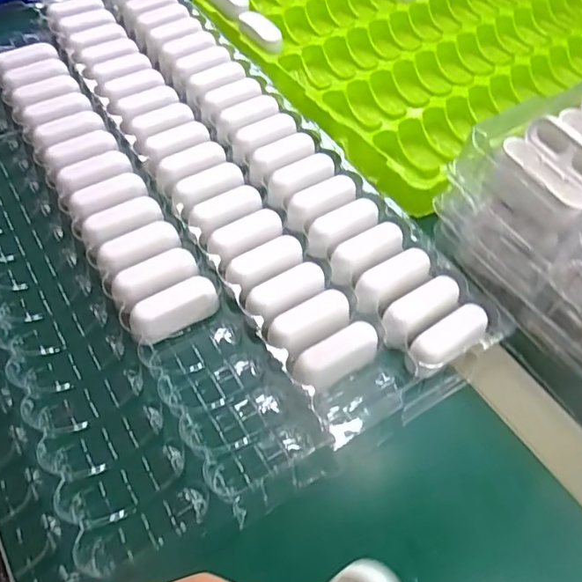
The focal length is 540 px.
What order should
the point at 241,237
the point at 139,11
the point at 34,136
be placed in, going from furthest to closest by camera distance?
the point at 139,11 → the point at 34,136 → the point at 241,237

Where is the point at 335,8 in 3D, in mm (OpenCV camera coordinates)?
(54, -341, 642)

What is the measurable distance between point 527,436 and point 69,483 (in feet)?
0.970

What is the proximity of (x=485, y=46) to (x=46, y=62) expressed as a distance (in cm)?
46.8

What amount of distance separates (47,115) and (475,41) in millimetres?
456

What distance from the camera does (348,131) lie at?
494mm

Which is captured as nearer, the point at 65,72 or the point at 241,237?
the point at 241,237

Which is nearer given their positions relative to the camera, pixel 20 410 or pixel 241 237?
pixel 20 410

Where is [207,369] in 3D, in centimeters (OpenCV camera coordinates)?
(-5.8, 5.4, 37.1)

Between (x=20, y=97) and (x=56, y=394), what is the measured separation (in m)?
0.298

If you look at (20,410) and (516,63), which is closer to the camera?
(20,410)

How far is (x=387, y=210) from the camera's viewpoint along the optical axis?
1.419ft

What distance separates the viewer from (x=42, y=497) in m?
0.319

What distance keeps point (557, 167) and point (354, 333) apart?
0.560 ft

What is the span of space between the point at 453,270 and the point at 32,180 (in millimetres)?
357

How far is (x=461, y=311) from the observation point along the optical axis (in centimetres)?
37.3

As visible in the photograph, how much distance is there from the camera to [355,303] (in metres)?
0.386

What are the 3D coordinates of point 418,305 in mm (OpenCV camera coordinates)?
(90, 11, 379)

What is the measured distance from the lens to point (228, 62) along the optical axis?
0.532 meters

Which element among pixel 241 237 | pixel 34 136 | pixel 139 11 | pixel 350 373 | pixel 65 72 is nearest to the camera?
pixel 350 373

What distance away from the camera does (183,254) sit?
398mm

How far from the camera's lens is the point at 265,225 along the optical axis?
415 millimetres

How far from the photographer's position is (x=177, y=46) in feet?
1.772
